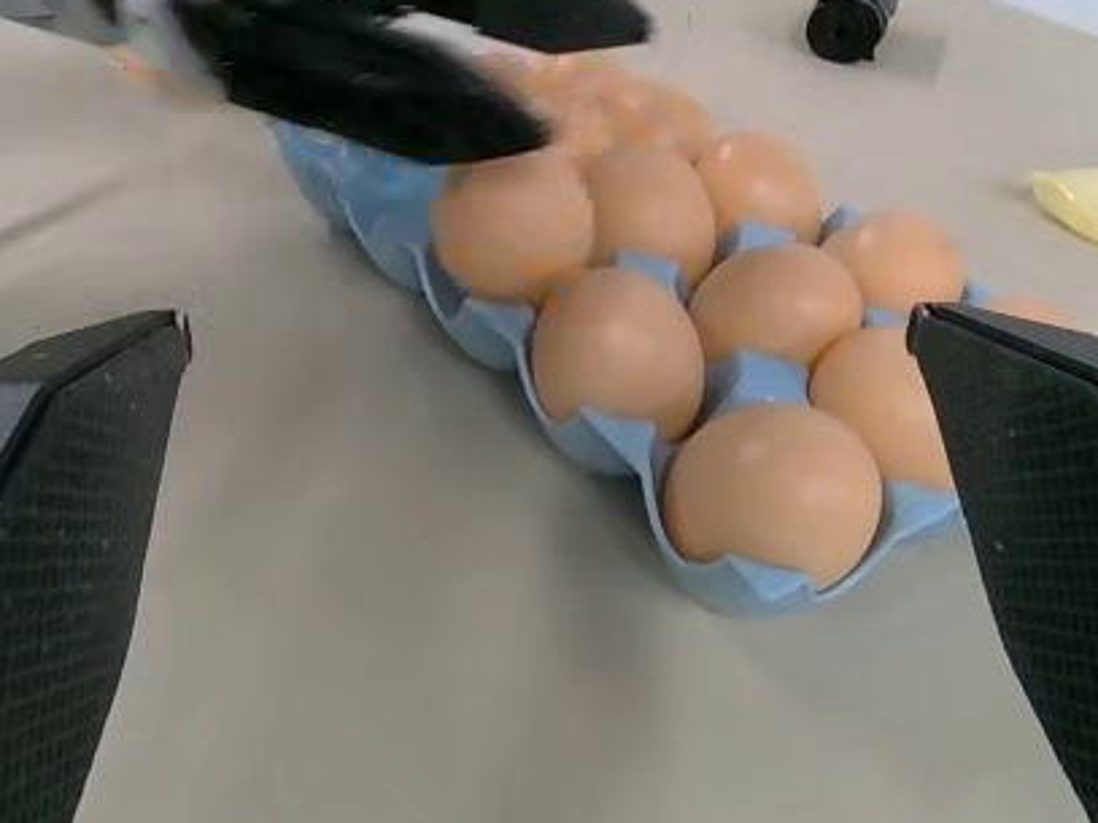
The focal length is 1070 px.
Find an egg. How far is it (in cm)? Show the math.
Position in the image: (775, 487)
Edge pixels: (670, 467), (882, 511)
Span in pixels = sqrt((882 - 670)**2 + (511 - 467)**2) = 217 px
Physical span ~ 4.5 cm
Distance = focal length * physical span / span in pixels = 1070 * 4.5 / 217 = 22.2 cm
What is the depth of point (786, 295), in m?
0.276
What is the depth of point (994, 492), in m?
0.089
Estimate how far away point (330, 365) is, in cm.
29.9
